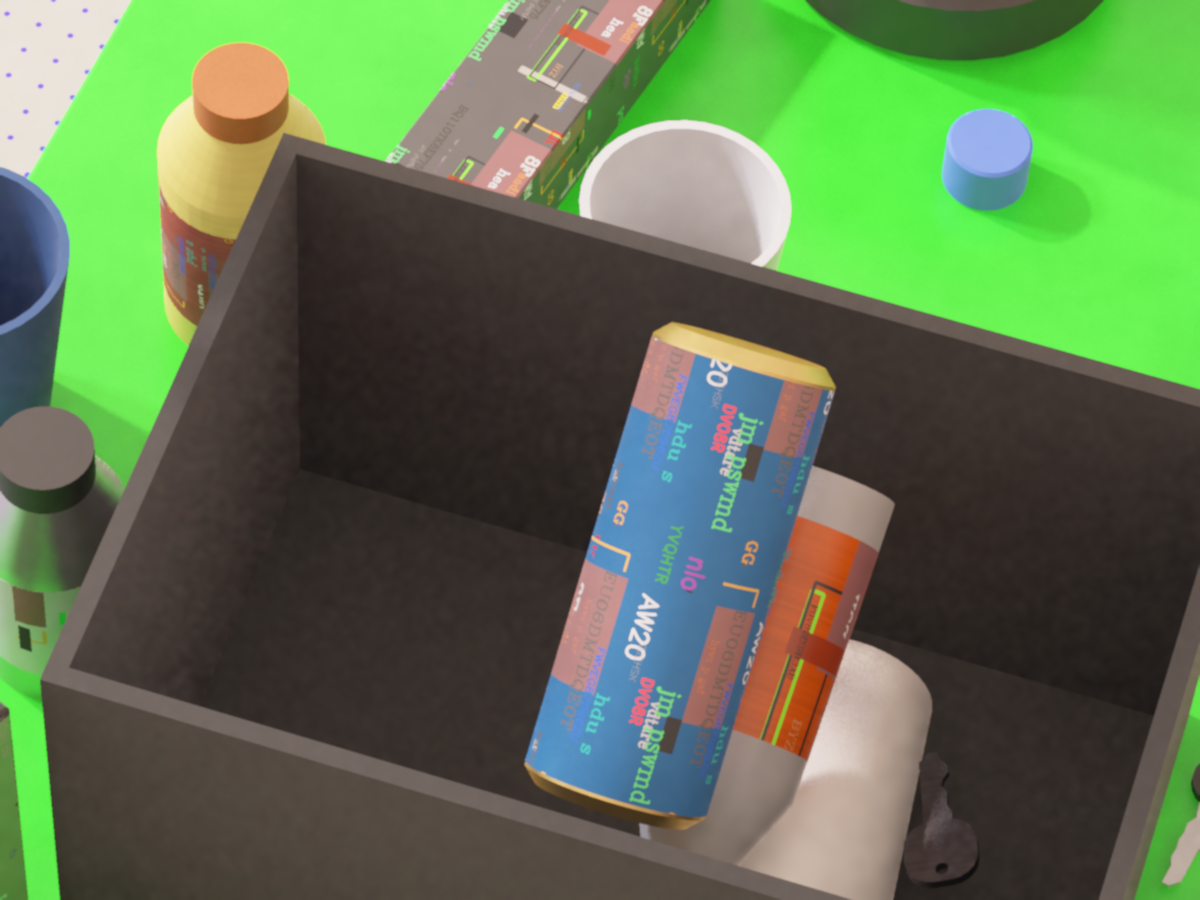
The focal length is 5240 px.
The z-distance from the camera to the spot at pixel (316, 378) is 1.63 m.
The key near (939, 834) sits 1.56 m from the camera.
The distance from the cylinder near (987, 159) to the key near (939, 834) is 0.28 m.
